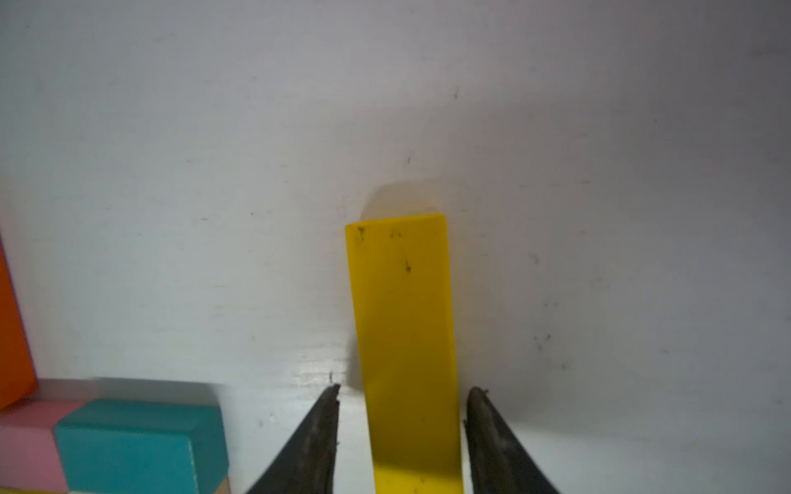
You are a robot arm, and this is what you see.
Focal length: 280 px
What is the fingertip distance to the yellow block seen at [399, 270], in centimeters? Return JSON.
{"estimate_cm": 4.9}
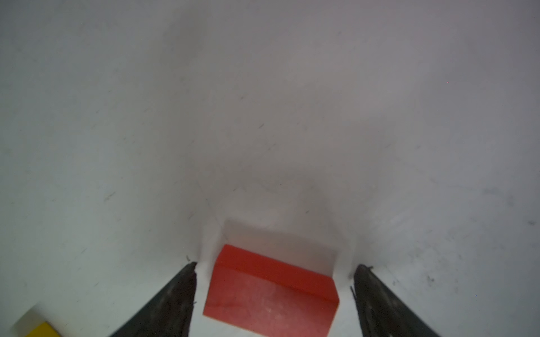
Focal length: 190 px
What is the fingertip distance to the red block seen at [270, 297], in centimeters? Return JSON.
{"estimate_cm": 1.0}
